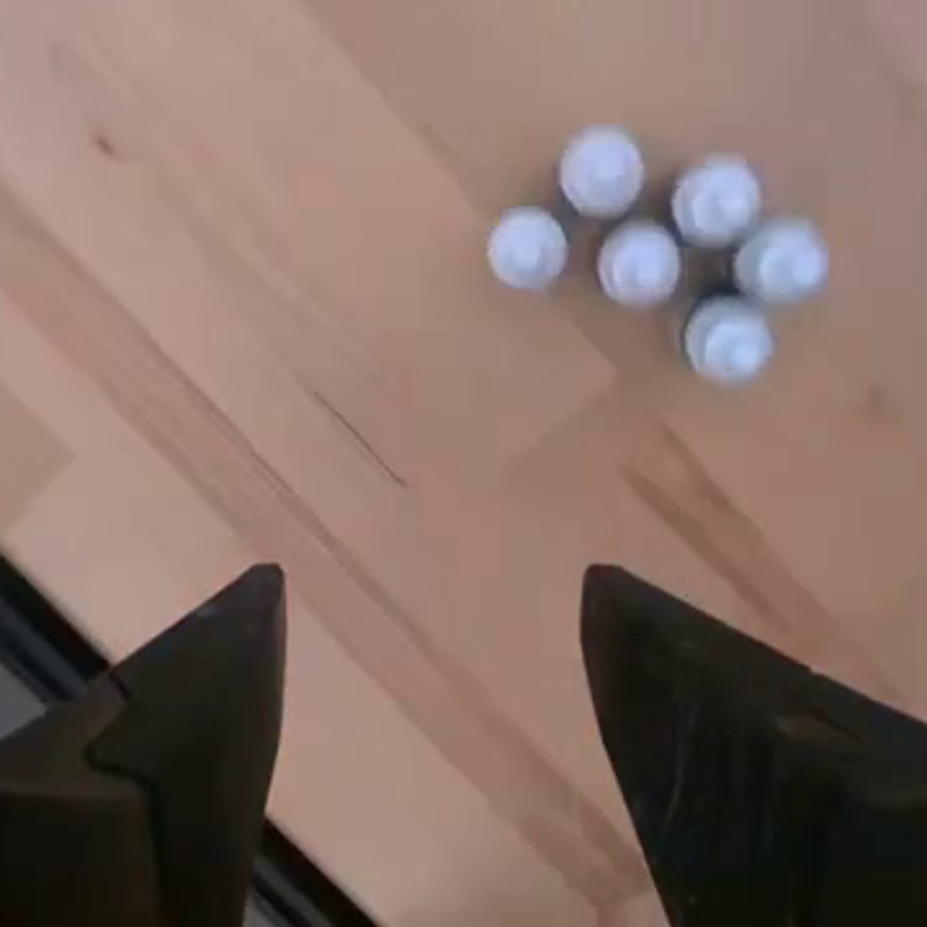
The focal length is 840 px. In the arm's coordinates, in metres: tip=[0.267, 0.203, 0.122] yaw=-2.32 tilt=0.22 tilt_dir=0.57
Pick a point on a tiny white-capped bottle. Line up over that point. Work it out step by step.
Tiny white-capped bottle: pixel (642, 248)
Going straight down, the gripper lands at: (518, 395)
Offset right in the picture ≈ 0.026 m
Offset up in the picture ≈ 0.041 m
Picture right, in the arm's axes = (cos(yaw), sin(yaw)) = (cos(-2.32), sin(-2.32)) = (-0.681, -0.732)
Picture up, in the arm's axes = (-sin(yaw), cos(yaw)) = (0.732, -0.681)
Move = offset right × picture right + offset up × picture up = 0.026 × (-0.681, -0.732) + 0.041 × (0.732, -0.681) = (0.012, -0.047) m
New position = tip + move = (0.267, 0.203) + (0.012, -0.047) = (0.279, 0.156) m
Length of the move = √(0.012² + (-0.047)²) = 0.049 m
Lined up before moving (within 0.02 m)? 0.049 ≥ 0.02, so no
